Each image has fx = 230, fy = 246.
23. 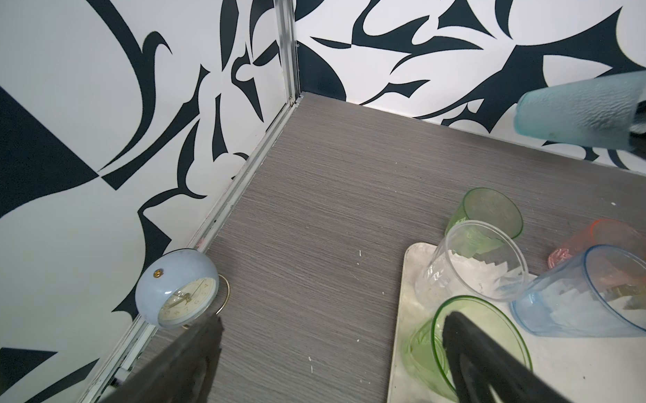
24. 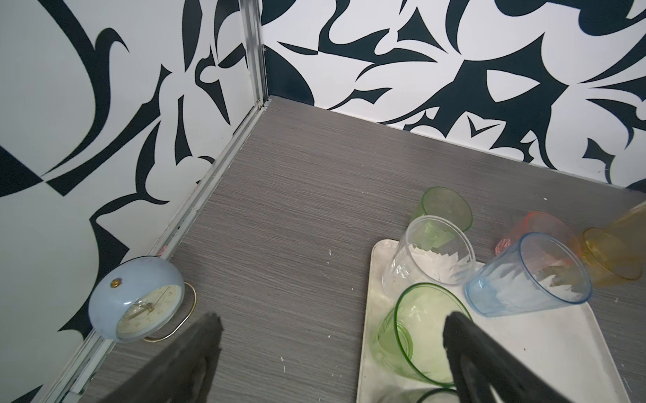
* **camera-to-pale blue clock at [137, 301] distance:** 26.1 centimetres
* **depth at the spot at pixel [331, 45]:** 51.4 centimetres
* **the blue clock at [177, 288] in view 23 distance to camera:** 27.3 centimetres
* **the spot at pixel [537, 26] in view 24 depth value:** 41.1 centimetres
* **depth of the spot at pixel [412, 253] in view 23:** 38.1 centimetres
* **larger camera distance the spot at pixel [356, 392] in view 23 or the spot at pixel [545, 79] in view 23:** The spot at pixel [545, 79] in view 23
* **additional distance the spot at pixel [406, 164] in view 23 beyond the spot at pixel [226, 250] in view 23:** 10.4 centimetres
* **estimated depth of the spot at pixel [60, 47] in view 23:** 21.8 centimetres
